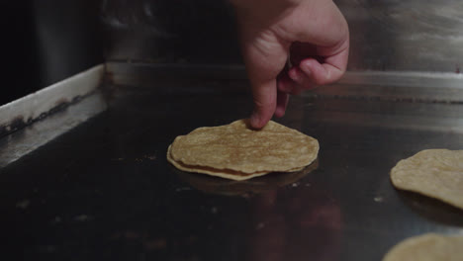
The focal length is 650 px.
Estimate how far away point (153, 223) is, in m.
0.53
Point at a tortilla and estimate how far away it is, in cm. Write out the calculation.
Location: (242, 151)
Edge pixels: (167, 151), (318, 149)
Size in pixels = sqrt((318 - 167)^2 + (151 - 149)^2) = 151 px
Physical size: about 14.5 cm
Distance = focal length * physical size / size in pixels = 650 * 14.5 / 151 = 62.4 cm
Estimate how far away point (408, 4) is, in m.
0.78
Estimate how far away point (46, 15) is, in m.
0.83
